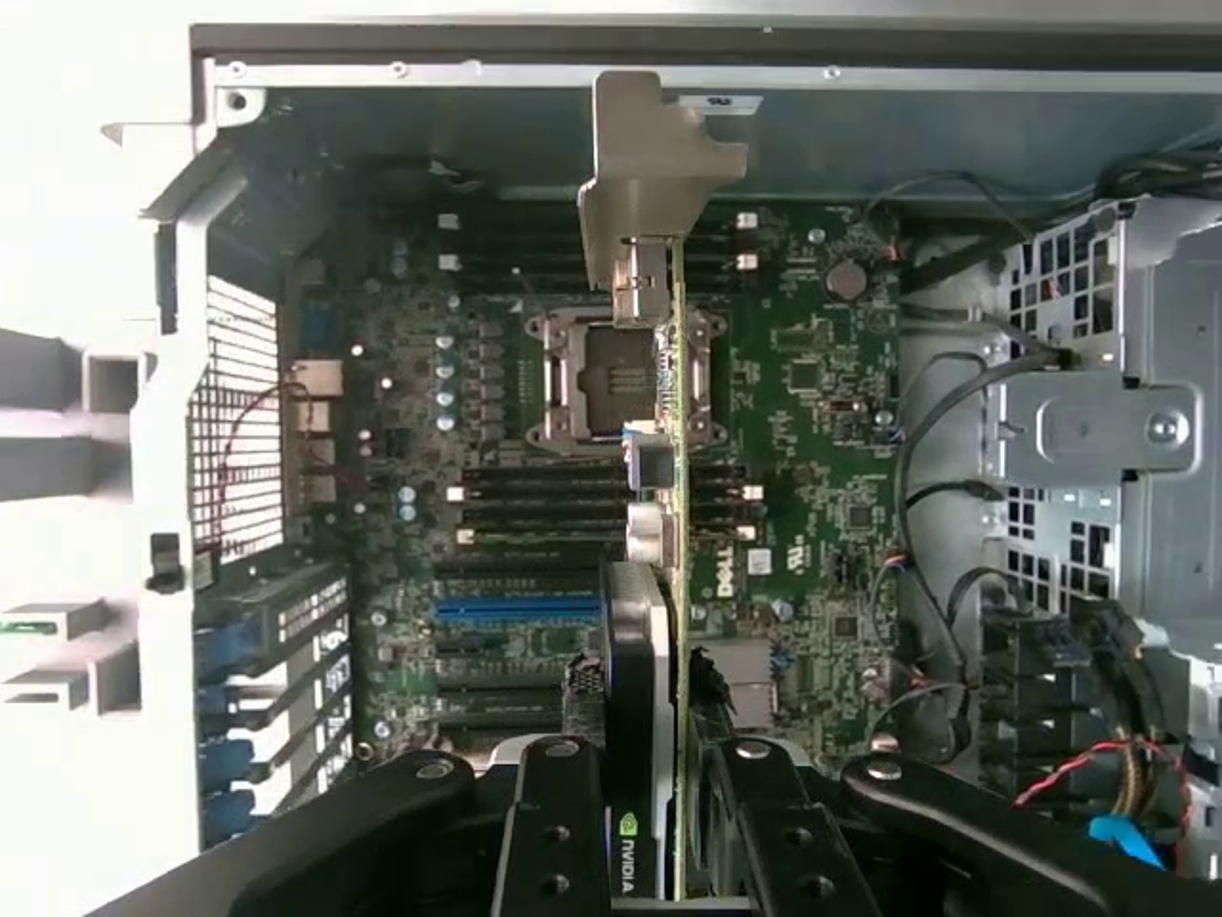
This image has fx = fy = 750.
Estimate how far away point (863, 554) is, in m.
0.40
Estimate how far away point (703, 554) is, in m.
0.39
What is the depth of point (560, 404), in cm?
38.2
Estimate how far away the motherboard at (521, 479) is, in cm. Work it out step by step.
Actual span ≈ 29.2 cm
Opposite edges: (317, 484), (889, 472)
Apparent span = √((889 − 317)² + (484 − 472)²) = 572 px
Depth = focal length × actual span ÷ apparent span = 750 × 29.2 ÷ 572 = 38.3 cm
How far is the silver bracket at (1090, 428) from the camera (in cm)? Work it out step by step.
Actual span ≈ 8.5 cm
Opposite edges: (1001, 428), (1198, 428)
Apparent span = 1198 − 1001 = 197 px
Depth = focal length × actual span ÷ apparent span = 750 × 8.5 ÷ 197 = 32.4 cm
